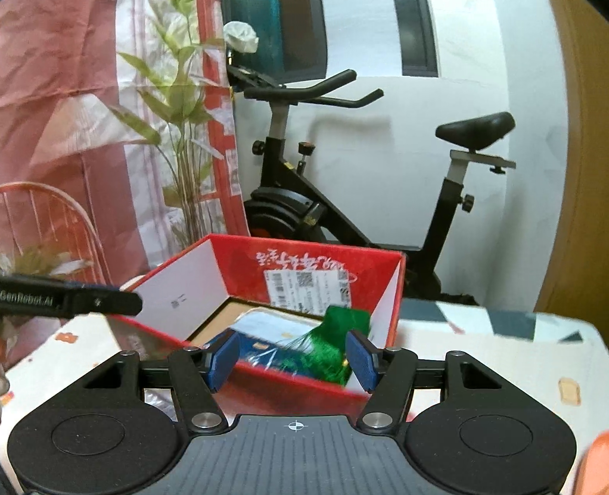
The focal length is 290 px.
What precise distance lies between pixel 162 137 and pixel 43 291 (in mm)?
607

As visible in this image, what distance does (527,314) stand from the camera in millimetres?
404

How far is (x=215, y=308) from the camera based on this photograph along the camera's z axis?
455 mm

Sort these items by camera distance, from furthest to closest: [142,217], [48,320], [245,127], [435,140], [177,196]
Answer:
[245,127] > [435,140] > [177,196] > [142,217] > [48,320]

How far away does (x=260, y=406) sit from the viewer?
211mm

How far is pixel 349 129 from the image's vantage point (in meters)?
1.085

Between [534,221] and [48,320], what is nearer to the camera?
[48,320]

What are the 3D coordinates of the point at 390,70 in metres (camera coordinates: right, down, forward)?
(0.368, -0.757, 1.032)

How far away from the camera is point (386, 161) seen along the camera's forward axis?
1.073m

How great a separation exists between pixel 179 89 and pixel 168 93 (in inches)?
1.48

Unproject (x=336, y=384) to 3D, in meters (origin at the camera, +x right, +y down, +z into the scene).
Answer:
(0.036, 0.147, 0.287)

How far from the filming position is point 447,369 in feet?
0.248

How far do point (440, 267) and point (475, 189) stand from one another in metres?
0.364

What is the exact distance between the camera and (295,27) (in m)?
1.147

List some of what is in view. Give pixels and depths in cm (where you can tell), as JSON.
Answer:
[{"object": "white patterned cloth", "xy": [501, 345], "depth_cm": 34.3}, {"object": "black exercise bike", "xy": [442, 213], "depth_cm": 78.8}, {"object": "leafy plant", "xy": [182, 123], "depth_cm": 66.0}, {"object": "red cardboard box", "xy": [182, 302], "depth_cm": 39.0}, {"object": "red wire chair", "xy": [54, 224]}, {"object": "light blue cloth", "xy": [267, 326], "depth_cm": 41.2}]

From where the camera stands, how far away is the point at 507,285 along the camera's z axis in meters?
0.795

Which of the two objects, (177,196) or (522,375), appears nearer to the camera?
(522,375)

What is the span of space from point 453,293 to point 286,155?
3.042 feet
